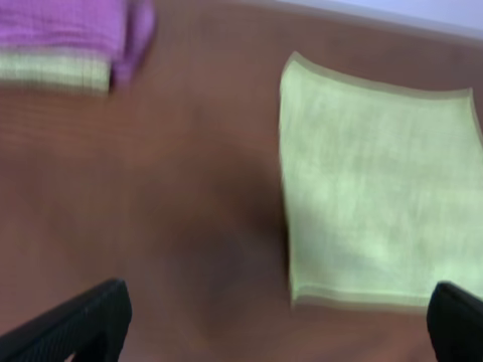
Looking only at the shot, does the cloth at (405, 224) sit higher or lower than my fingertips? Higher
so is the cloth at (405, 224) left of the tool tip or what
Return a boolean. False
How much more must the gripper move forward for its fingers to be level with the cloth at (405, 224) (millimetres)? 232
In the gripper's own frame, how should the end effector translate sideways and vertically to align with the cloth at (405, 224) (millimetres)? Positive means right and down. (143, 129)
